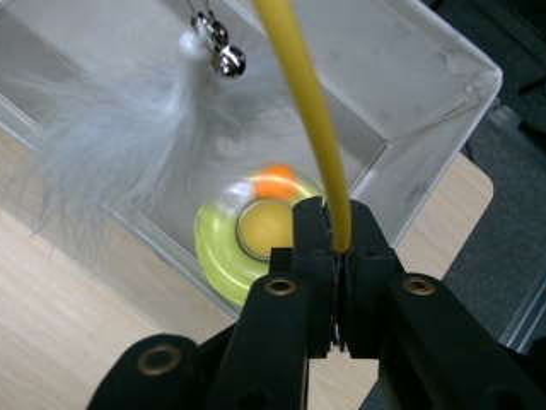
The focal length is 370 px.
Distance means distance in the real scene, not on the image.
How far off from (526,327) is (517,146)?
59.5cm

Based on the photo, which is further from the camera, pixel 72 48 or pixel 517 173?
pixel 517 173

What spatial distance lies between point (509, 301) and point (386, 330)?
4.333 feet

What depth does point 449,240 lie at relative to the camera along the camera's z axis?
1.542ft

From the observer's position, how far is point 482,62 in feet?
0.946

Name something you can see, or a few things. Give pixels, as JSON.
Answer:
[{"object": "small bell", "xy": [229, 57]}, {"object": "feather", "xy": [113, 146]}, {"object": "wand", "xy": [309, 103]}]

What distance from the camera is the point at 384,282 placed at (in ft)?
0.262

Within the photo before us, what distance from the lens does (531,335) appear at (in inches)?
44.59

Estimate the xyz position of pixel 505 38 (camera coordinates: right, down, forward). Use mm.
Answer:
(815, -583, 1242)

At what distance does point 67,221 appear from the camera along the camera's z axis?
0.421m

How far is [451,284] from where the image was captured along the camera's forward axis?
3.675 ft

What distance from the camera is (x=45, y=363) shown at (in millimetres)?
401

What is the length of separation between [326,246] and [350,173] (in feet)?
1.266

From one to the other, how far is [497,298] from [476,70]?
1.080 m

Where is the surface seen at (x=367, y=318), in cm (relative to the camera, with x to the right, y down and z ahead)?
(2.1, 2.5, 8.2)

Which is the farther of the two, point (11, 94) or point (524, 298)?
point (524, 298)

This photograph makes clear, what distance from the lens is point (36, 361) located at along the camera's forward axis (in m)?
0.401

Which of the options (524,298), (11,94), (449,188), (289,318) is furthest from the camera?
(524,298)
